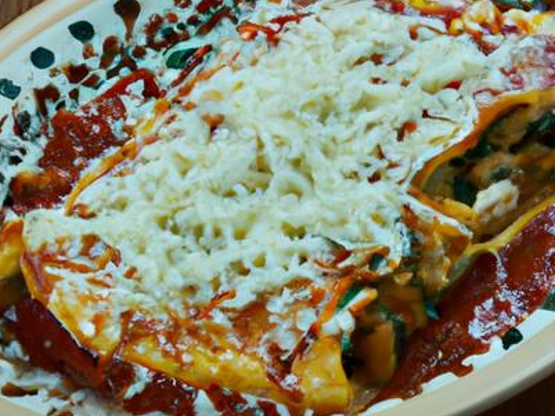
How long do you think the melted white cheese is?

145 millimeters

